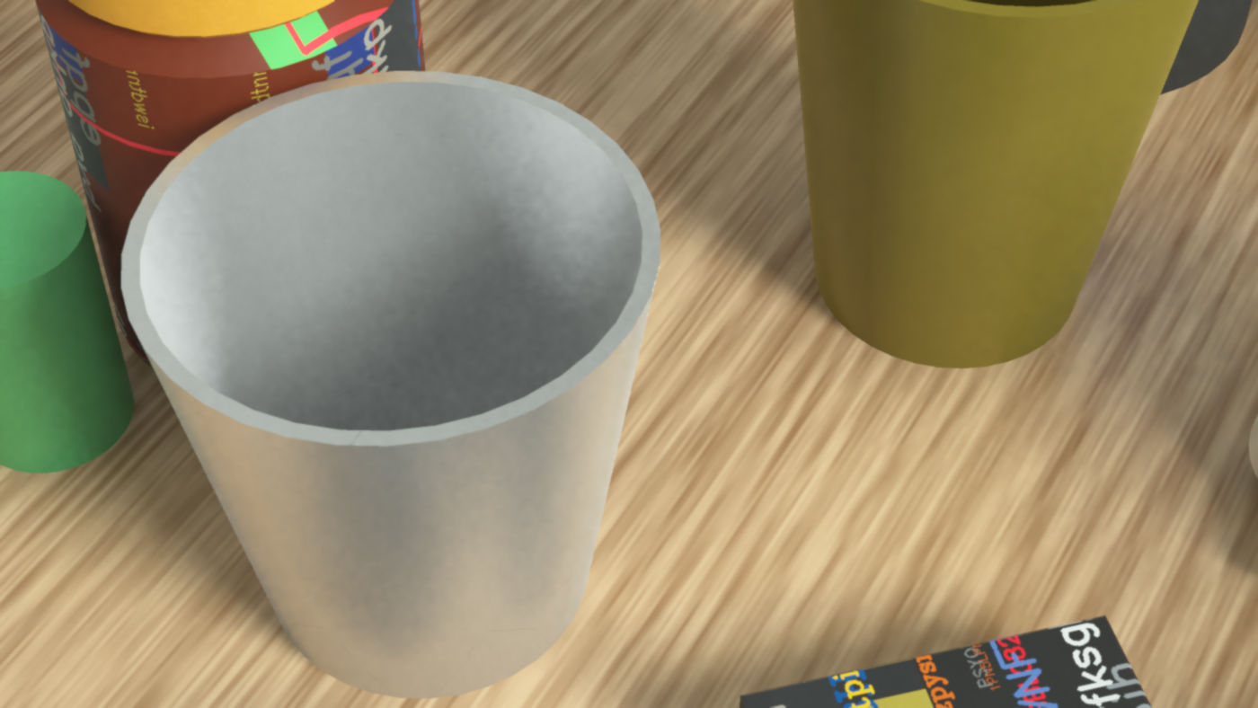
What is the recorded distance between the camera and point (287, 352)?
0.395 m

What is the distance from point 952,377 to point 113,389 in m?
0.172

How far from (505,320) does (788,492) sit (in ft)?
0.223

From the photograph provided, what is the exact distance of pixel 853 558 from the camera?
409mm

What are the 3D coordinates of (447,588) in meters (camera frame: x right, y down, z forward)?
(-0.030, 0.039, 0.353)

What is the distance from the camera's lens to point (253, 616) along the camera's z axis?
0.400 m

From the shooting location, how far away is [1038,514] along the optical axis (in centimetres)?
41.6

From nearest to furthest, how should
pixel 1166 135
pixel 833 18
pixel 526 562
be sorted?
pixel 526 562 → pixel 833 18 → pixel 1166 135

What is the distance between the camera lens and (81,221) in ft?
1.306

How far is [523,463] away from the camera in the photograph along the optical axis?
33.0cm

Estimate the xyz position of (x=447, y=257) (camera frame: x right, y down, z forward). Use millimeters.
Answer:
(-34, -18, 396)

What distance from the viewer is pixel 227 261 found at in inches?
14.70

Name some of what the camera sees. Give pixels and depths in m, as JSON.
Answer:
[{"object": "cup", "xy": [395, 321], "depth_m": 0.404}]

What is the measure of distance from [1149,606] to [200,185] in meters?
0.194

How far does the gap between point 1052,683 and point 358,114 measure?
157 mm

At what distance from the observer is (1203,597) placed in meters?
0.402

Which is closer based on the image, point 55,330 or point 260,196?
point 260,196

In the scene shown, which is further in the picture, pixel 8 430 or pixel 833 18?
pixel 8 430
